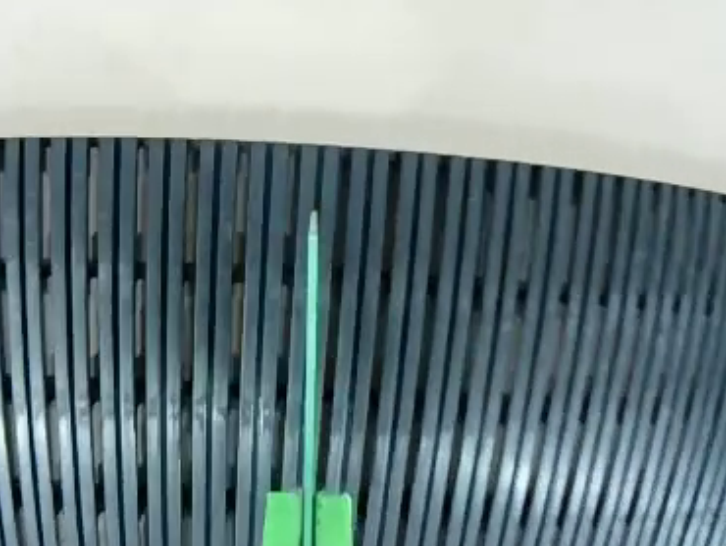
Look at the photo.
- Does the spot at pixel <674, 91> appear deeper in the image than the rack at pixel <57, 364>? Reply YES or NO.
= YES
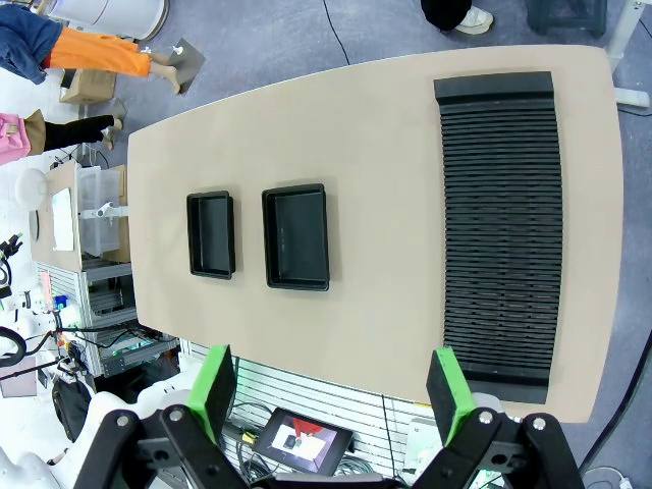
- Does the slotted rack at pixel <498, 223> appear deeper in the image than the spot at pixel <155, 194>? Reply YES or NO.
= NO
